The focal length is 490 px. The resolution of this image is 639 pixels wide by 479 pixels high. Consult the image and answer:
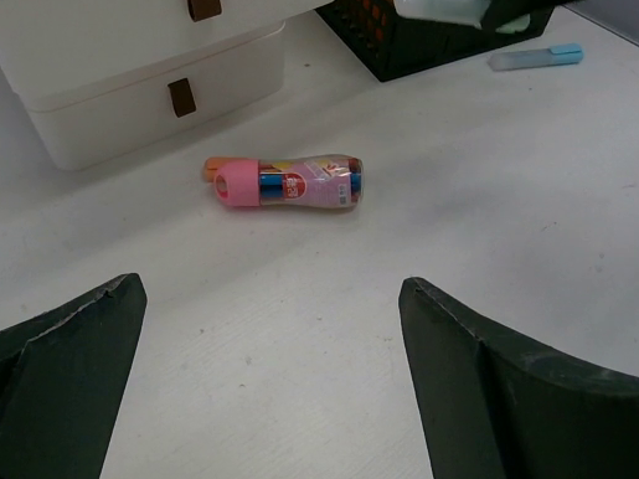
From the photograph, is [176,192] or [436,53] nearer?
[176,192]

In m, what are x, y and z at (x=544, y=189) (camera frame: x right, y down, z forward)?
(0.224, -0.051, 0.500)

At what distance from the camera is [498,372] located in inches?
3.25

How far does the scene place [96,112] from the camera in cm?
43.0

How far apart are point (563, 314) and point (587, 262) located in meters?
0.064

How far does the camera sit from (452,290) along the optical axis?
425 mm

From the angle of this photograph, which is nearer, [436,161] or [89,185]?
[89,185]

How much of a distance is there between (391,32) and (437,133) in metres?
0.120

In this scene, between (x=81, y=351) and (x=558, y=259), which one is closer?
(x=81, y=351)

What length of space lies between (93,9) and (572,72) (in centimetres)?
56.2

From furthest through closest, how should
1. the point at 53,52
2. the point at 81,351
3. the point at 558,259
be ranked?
the point at 558,259 → the point at 53,52 → the point at 81,351

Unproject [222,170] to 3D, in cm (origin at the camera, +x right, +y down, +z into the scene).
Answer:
(-8.7, -6.2, 43.3)

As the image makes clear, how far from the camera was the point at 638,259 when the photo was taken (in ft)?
1.501

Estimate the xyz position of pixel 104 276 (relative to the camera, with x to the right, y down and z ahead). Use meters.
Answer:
(-0.184, 0.031, 0.406)

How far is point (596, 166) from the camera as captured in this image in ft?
1.715

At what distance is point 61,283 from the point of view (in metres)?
0.399

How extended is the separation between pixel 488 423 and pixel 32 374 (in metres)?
0.081

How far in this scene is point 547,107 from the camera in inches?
22.59

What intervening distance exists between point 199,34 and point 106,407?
297 millimetres

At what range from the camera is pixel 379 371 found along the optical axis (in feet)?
1.243

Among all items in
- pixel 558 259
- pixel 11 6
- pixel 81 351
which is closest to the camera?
pixel 81 351

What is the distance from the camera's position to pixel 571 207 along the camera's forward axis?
1.601 ft

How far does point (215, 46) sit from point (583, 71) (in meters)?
0.458
